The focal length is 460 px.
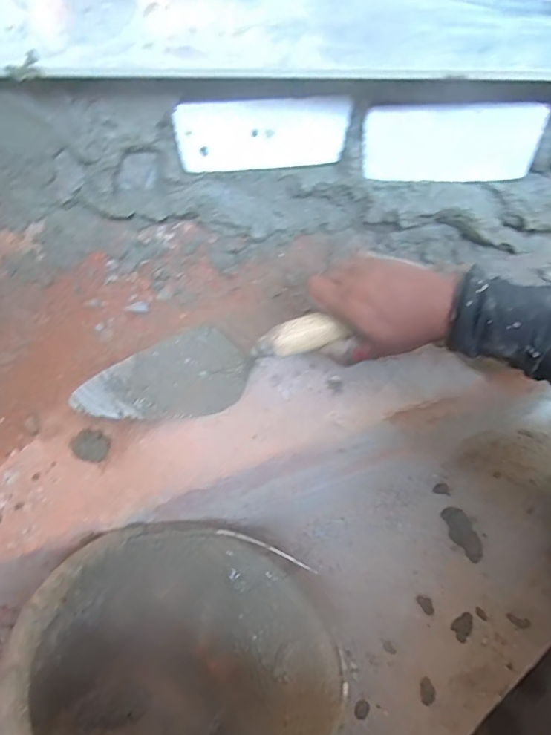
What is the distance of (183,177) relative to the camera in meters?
0.56

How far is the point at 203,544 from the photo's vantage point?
44.0 centimetres

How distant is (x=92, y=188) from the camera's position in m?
0.57

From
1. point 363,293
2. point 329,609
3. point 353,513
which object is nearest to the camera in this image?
point 363,293

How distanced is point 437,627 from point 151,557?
1.056ft

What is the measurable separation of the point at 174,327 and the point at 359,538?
1.113 ft

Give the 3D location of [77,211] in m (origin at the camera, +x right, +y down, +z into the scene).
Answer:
(-0.262, -0.206, 0.608)

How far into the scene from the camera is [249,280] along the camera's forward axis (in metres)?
0.57

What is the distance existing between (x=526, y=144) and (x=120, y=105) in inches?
17.66

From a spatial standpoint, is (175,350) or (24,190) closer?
(175,350)

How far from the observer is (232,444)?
17.44 inches

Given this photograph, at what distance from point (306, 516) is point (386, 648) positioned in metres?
0.16

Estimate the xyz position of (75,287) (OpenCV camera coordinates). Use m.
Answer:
(-0.249, -0.099, 0.572)

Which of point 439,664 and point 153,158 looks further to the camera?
point 153,158

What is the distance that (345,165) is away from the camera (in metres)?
0.53

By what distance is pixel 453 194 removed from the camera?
519mm

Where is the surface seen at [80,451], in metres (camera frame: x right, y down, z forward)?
(-0.183, 0.079, 0.432)

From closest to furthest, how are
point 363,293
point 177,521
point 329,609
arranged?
point 363,293 → point 177,521 → point 329,609

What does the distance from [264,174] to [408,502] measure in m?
0.44

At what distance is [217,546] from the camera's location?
1.466 ft

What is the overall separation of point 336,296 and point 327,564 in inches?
12.84

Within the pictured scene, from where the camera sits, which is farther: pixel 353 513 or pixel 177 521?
pixel 353 513

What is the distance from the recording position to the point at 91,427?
45.8 centimetres
